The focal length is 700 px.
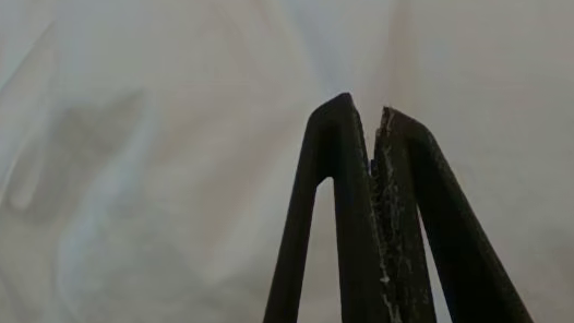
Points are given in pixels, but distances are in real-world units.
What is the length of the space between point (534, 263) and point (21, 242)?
0.217m

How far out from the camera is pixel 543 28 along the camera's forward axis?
0.901 feet

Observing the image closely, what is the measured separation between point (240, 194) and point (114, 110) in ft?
0.218

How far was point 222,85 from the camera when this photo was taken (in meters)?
0.297

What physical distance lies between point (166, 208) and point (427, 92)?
4.45 inches

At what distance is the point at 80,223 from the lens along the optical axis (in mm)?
304

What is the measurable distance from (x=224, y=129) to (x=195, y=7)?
6.5 cm

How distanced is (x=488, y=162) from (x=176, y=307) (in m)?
0.133

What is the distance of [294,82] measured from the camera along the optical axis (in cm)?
29.6

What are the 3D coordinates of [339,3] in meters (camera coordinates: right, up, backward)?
(0.023, 0.067, -0.301)

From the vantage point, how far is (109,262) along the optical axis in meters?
0.289

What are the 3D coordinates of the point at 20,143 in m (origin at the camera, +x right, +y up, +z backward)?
(-0.118, 0.008, -0.320)

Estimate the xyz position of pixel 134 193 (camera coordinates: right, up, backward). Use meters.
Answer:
(-0.061, -0.013, -0.289)

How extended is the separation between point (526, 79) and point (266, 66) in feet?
0.349

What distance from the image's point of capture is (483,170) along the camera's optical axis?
26.7cm

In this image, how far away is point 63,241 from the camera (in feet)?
1.019

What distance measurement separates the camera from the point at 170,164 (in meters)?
0.287

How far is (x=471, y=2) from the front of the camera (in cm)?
28.2
